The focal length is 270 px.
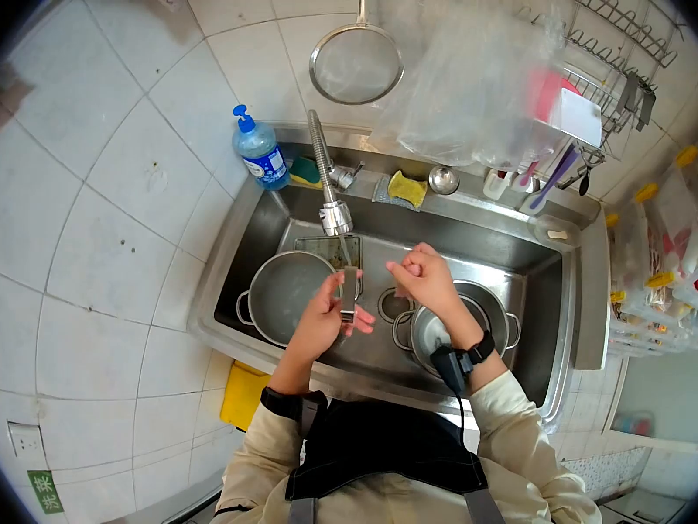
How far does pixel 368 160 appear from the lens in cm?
66.4

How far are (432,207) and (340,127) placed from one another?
0.306 m

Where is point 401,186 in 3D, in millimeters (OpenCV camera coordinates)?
(129, -184, 632)

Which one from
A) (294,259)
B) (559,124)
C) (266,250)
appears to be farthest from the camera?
(266,250)

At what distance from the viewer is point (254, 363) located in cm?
55.9

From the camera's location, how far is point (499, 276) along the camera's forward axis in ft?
2.541

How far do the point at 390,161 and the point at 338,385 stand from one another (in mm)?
548

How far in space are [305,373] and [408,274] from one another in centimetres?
20.2

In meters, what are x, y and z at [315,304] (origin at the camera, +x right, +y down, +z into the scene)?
(-0.043, 0.054, 0.344)

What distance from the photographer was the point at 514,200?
23.90 inches

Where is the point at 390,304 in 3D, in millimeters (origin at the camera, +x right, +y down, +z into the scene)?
(128, 133, 821)

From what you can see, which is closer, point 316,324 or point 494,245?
point 316,324

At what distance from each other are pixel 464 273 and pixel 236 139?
0.740m

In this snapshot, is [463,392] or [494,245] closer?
[463,392]

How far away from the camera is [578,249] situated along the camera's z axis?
1.736ft

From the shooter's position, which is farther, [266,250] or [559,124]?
[266,250]

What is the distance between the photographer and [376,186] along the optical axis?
2.167ft

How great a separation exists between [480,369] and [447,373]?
0.049 m

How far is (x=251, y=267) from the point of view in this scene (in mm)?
769

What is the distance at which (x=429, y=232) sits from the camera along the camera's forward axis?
76.0cm

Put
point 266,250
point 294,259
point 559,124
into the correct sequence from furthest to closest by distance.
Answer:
point 266,250 → point 294,259 → point 559,124

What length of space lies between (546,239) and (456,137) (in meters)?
0.416

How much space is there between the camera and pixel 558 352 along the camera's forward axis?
1.545ft
